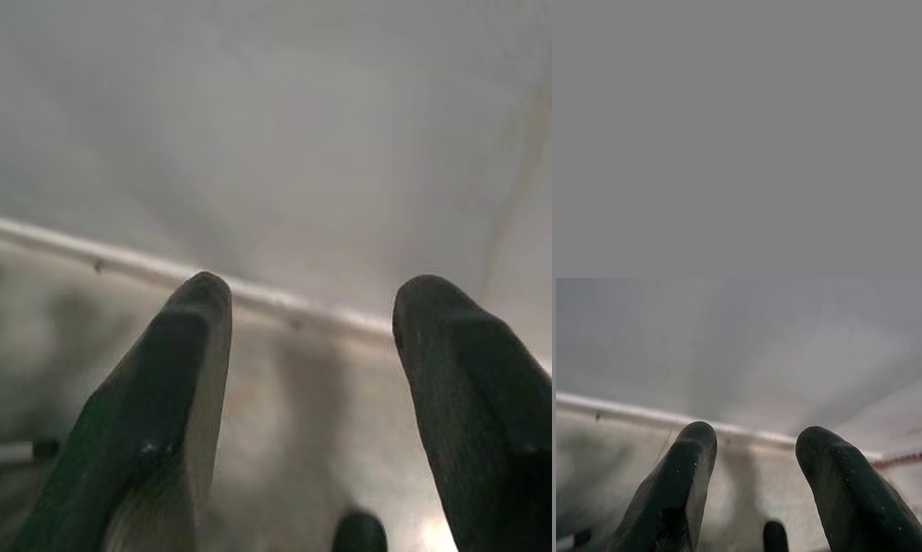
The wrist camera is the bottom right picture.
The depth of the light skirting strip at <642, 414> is 59.1 centimetres.
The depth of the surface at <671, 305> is 26.0 centimetres.
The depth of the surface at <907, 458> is 70.4 centimetres.
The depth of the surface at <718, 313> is 26.4 centimetres.
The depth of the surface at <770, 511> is 67.4 centimetres.
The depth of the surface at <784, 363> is 33.8 centimetres.
